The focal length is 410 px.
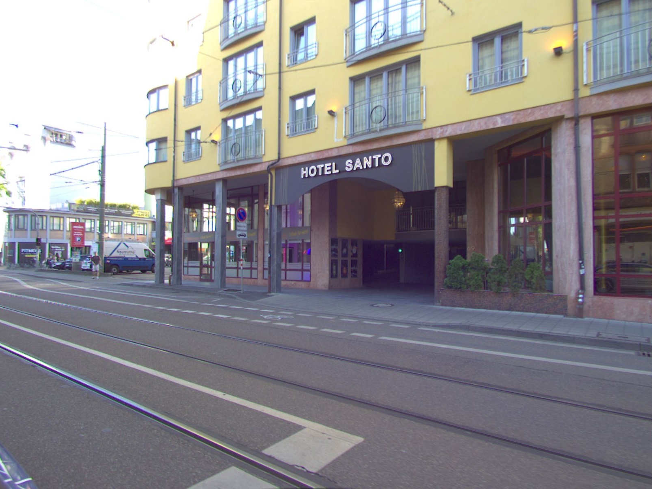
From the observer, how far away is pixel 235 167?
1747cm

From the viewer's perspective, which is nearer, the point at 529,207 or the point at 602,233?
the point at 602,233

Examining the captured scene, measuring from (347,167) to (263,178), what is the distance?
18.3ft

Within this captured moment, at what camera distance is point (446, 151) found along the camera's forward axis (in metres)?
12.2

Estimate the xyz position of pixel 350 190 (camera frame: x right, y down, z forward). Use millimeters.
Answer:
(1153, -2553, 19695)

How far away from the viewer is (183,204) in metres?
20.8

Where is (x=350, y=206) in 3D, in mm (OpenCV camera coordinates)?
(1173, -1791, 19729)

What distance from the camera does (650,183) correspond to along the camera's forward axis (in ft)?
57.8

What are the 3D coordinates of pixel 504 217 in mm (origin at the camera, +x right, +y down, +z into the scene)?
(5737, -854, 13300)

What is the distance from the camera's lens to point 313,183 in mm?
15181

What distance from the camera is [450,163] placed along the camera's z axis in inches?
487

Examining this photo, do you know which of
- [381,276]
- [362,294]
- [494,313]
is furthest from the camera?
[381,276]

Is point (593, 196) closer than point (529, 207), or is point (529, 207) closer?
point (593, 196)

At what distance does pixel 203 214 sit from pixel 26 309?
1476 centimetres

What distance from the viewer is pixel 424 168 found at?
12.6 meters

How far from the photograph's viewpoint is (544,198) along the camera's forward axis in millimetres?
11347

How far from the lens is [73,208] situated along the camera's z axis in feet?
160

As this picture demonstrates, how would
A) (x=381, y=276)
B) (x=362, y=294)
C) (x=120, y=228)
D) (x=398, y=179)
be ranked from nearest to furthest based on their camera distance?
(x=398, y=179) → (x=362, y=294) → (x=381, y=276) → (x=120, y=228)

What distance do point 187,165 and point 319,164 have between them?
8.30 metres

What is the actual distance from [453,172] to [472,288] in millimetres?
3493

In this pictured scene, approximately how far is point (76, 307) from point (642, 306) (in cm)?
1559

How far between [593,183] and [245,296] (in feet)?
40.5

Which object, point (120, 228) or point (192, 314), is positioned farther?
point (120, 228)
